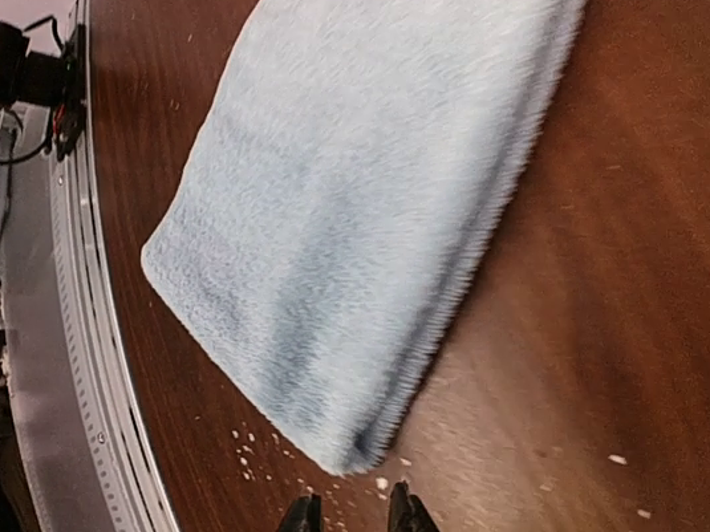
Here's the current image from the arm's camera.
Where along the depth axis is point (x=680, y=519), counting from the camera? A rough figure will do. Tell me briefly.
0.10 m or so.
Let me know the depth of point (x=335, y=465). A rough figure will do. Tell me briefly.
It's roughly 0.16 m from the lens.
Between point (x=163, y=453) and point (x=353, y=368), how far is it? A rough figure will do. Tell me briefly.
Roughly 0.19 m.
Find the distance between point (x=175, y=23) and point (x=60, y=133). A rough figure will do. Tell me briefly.
About 0.23 m apart.
Say the depth of point (x=175, y=23). A rough figure will do. Tell me briefly.
The camera is 0.29 m from point (x=175, y=23).
